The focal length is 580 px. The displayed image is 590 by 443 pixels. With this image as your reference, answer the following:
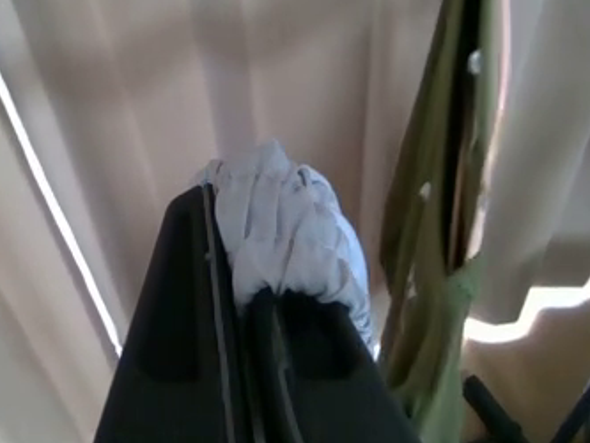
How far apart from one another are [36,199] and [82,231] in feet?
0.23

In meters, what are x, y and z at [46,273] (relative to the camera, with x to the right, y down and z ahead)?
(-0.287, 0.060, 0.630)

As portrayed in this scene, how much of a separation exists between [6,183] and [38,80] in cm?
11.8

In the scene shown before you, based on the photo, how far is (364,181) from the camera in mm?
796

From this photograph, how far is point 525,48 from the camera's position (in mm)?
724

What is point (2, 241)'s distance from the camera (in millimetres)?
566

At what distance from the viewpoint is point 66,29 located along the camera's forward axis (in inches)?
17.45

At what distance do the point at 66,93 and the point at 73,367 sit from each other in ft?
1.50

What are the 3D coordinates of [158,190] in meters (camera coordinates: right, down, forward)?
(-0.153, -0.035, 0.632)

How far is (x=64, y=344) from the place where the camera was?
0.74 meters

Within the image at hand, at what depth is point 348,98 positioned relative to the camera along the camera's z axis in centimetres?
68.1

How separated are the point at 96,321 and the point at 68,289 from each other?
8.3 cm

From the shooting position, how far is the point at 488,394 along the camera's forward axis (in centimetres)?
118.3

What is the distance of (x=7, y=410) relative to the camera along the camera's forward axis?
2.503 ft

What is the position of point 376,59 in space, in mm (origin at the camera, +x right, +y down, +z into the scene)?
(84, -176, 655)

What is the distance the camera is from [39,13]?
16.68 inches

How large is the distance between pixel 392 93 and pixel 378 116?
3.3cm

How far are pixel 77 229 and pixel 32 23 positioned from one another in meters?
0.24
